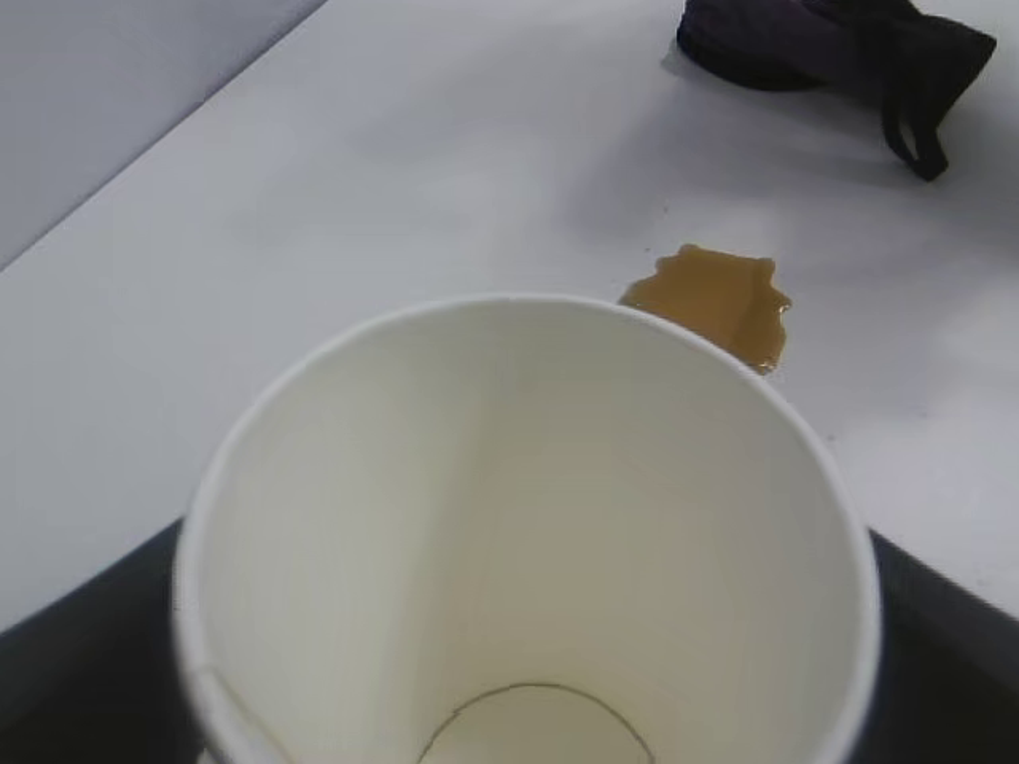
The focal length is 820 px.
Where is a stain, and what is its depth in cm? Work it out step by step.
Position in the image: (720, 295)
Edge pixels: (657, 262), (782, 324)
Size in the image = √((782 - 657)² + (324 - 262)²) = 140 px
Actual size ≈ 4.8 cm
Depth = focal length × actual size / size in the image = 820 × 4.8 / 140 = 28.1 cm
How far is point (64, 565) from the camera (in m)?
0.251
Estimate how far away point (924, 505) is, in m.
0.229
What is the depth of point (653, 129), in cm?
32.8
